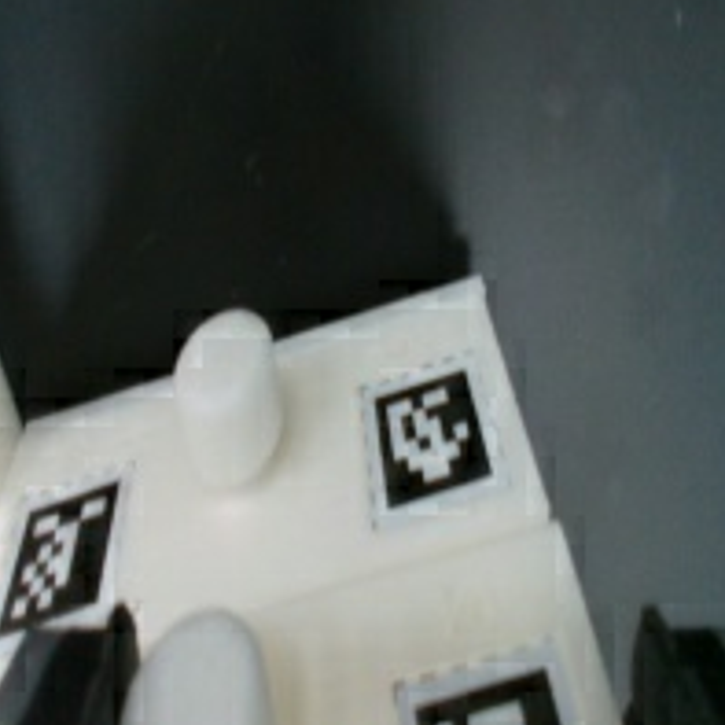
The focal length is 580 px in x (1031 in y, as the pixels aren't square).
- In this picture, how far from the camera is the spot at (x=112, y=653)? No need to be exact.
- 76 mm
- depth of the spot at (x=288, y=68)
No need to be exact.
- 123 mm
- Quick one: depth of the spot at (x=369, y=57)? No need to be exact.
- 124 mm
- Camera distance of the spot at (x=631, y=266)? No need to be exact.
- 146 mm
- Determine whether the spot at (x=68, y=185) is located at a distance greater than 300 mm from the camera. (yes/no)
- no
